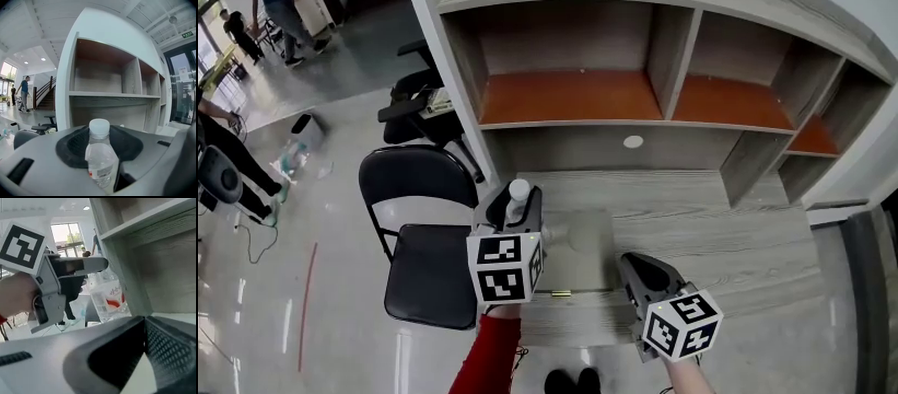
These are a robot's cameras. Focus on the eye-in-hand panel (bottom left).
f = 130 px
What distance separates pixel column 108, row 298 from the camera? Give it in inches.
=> 10.7 inches
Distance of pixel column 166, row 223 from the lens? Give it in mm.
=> 283 millimetres
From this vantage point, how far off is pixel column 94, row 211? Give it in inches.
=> 13.4 inches
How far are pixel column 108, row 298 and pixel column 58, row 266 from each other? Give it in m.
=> 0.116 metres
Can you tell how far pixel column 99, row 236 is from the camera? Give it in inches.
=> 14.1 inches
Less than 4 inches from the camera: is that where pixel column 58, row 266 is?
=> no
